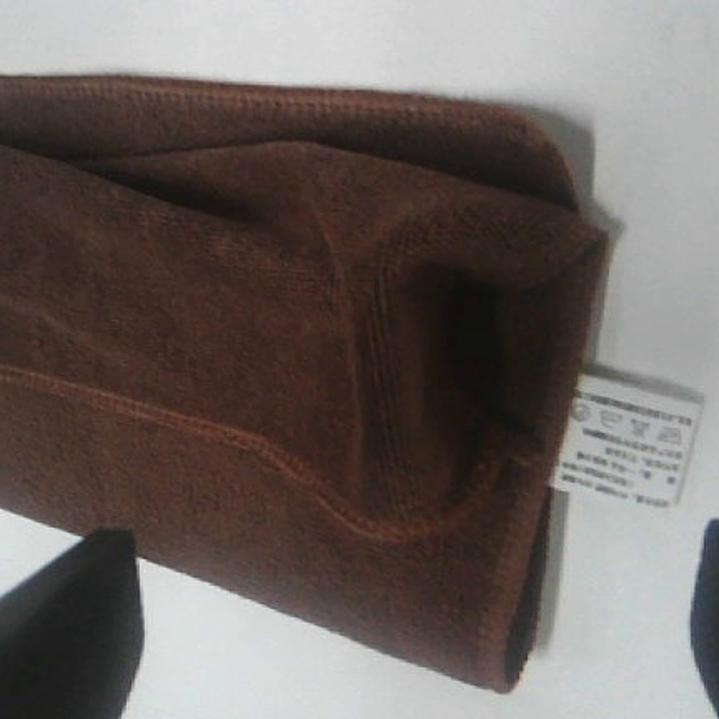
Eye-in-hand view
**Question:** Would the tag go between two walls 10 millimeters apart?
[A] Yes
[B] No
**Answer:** B

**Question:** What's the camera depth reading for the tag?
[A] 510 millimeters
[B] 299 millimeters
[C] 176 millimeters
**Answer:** C

